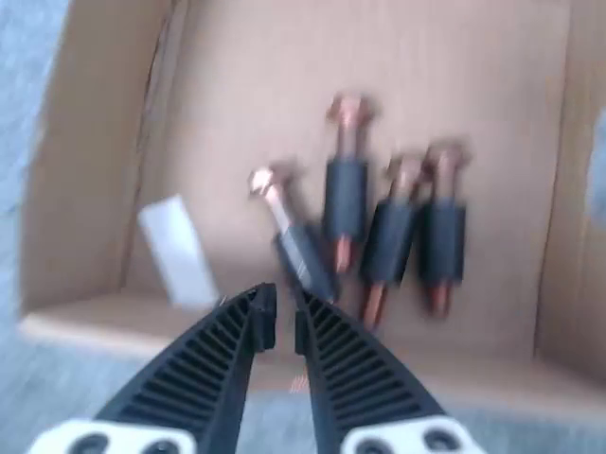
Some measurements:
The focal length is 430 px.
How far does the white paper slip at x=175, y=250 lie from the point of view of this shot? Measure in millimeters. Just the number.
185
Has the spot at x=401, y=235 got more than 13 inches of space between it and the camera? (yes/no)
no
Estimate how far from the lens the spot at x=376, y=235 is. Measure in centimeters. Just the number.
17.7
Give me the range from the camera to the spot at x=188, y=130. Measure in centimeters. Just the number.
19.0
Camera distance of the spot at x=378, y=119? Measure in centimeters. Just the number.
19.5
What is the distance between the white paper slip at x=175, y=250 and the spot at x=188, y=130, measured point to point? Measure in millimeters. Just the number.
53
